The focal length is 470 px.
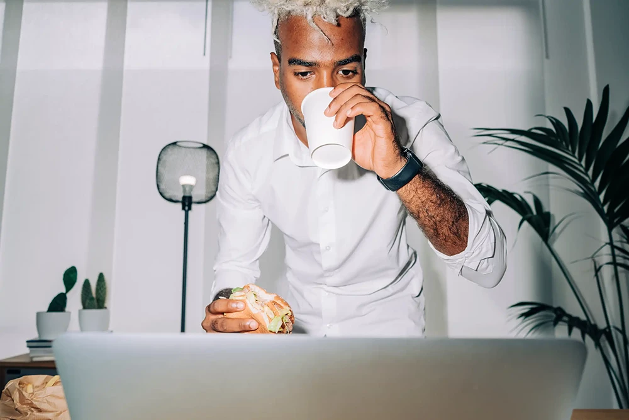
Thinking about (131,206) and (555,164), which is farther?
(131,206)

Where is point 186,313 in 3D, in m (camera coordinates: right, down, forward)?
(-0.72, 0.59, 2.65)

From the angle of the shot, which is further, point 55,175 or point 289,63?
point 55,175

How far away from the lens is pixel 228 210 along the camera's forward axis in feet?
4.46

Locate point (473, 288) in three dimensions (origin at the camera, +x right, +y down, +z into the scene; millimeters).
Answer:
(882, 437, 2602)

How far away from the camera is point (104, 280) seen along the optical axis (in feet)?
8.02

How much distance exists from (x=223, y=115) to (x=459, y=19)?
151 cm

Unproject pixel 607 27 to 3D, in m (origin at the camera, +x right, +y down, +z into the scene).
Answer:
(1.67, -1.04, 2.67)

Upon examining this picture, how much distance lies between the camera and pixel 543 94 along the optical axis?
8.82ft

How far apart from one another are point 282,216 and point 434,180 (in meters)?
0.55

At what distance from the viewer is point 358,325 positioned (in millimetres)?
1223

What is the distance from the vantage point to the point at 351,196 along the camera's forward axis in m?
1.34

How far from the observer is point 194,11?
2826 millimetres

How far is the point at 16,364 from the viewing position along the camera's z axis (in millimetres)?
2021

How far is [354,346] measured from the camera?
332 millimetres

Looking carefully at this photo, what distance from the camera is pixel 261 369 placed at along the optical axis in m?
0.33

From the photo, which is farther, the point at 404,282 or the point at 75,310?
the point at 75,310

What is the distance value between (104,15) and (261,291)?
8.88 feet

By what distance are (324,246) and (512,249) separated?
67.7 inches

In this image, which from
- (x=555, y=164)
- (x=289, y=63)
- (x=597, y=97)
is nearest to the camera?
(x=289, y=63)

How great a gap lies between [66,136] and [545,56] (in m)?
2.85

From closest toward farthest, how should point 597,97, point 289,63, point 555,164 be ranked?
point 289,63 < point 555,164 < point 597,97

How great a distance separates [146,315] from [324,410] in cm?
256
